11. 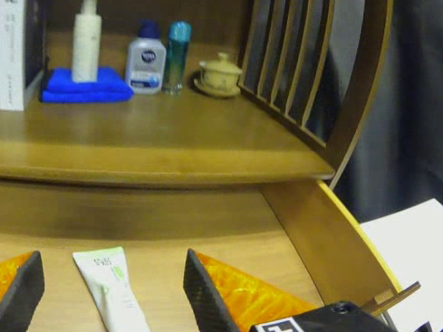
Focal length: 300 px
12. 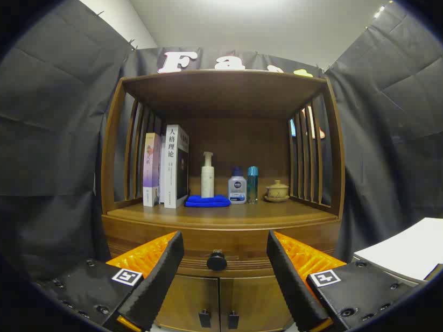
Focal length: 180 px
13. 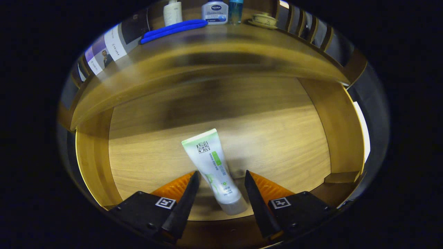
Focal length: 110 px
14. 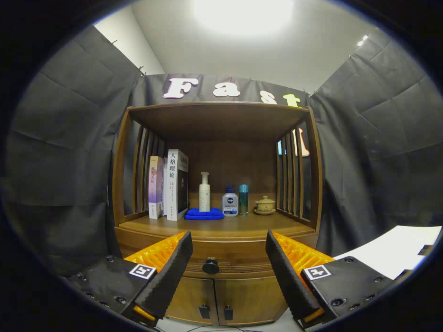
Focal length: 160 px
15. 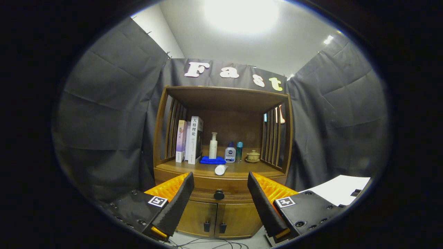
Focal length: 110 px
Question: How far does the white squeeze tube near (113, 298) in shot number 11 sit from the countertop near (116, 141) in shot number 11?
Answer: roughly 18.6 centimeters

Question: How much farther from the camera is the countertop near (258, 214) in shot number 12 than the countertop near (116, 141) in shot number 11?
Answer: 10.8 centimeters

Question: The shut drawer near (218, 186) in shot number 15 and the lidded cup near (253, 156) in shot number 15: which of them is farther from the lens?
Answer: the lidded cup

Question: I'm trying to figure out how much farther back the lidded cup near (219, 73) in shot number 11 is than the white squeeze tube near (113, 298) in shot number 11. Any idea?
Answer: roughly 26.3 centimeters

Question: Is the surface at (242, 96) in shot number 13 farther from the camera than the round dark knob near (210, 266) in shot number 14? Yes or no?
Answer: no

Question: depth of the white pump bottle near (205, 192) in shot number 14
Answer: roughly 57.7 centimeters

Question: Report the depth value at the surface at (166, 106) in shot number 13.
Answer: roughly 18.2 centimeters

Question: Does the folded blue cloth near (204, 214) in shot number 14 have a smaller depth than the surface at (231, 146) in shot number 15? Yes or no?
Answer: yes

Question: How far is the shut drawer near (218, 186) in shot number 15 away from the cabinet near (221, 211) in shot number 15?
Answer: roughly 15.5 centimeters

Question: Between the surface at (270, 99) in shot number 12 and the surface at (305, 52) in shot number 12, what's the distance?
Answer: roughly 180.5 centimeters

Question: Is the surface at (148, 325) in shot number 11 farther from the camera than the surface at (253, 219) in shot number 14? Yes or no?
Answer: no

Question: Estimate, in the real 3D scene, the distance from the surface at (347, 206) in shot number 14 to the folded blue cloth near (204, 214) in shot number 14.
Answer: roughly 96.6 centimeters

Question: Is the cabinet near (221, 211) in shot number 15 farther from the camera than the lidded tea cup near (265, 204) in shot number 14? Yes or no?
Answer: no

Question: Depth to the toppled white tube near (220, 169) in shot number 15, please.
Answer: roughly 38.5 centimeters

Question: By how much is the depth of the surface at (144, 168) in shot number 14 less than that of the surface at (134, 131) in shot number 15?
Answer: 21.2 centimeters

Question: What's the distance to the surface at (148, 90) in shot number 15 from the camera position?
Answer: roughly 88.9 centimeters

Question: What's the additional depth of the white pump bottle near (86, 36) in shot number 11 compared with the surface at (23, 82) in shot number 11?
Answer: roughly 7.4 centimeters

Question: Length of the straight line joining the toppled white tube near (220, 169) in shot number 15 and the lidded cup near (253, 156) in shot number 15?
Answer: roughly 30.7 centimeters

